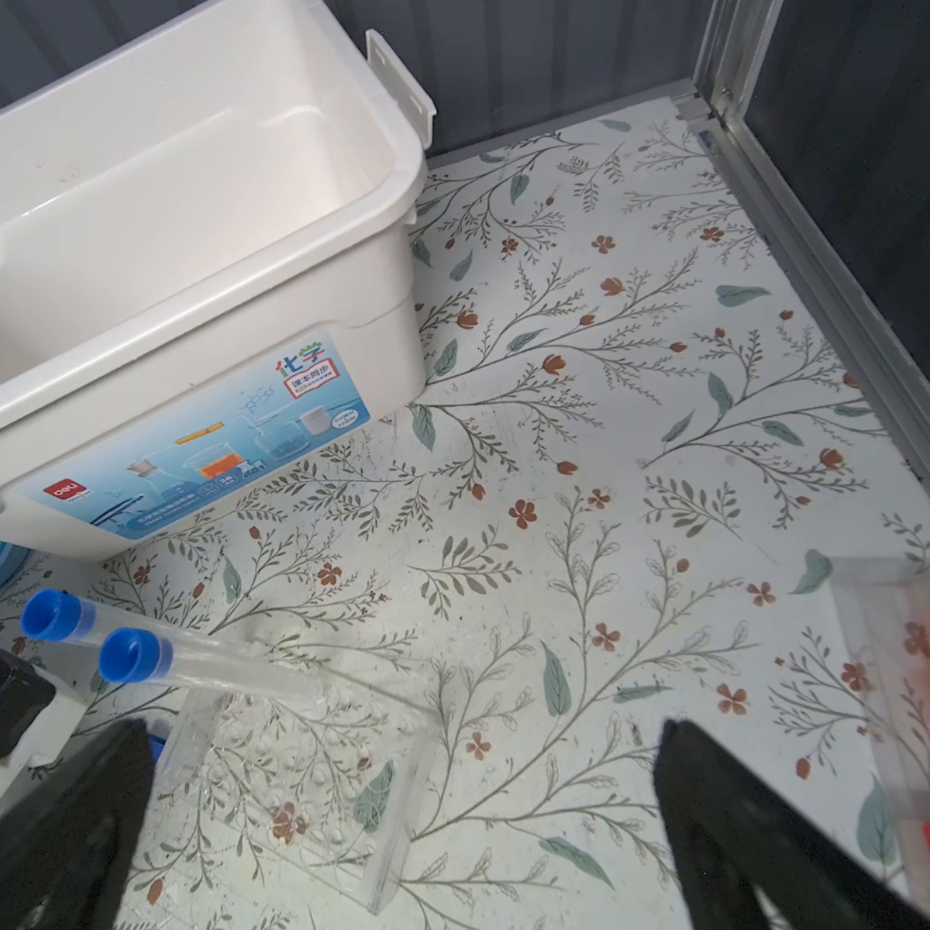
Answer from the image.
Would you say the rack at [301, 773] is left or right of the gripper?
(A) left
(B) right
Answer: A
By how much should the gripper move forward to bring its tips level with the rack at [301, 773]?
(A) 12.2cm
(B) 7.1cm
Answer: A
